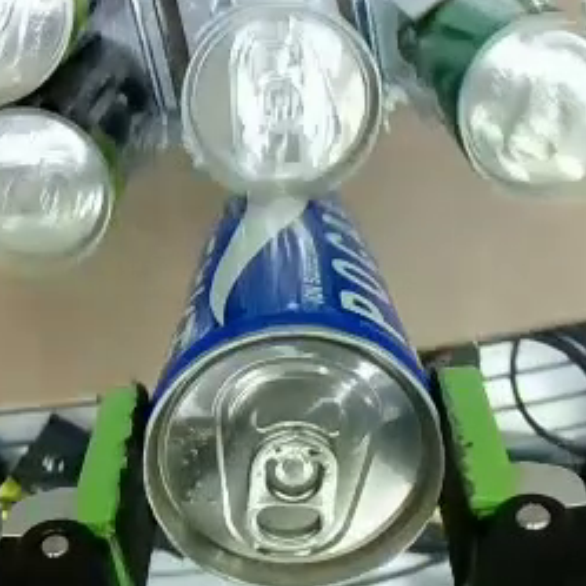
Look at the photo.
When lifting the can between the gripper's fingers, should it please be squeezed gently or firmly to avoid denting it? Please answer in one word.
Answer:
Gently
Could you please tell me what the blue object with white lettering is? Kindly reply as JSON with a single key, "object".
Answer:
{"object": "drink can"}
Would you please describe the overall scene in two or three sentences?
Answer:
A gripper with green and black fingers is positioned around a blue drink can with a silver pull-tab top. Several other cans with shiny silver tops stand beyond it on a brown surface. Some cables and other clutter are visible behind the gripper fingers.
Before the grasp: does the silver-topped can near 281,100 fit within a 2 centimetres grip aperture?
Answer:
No
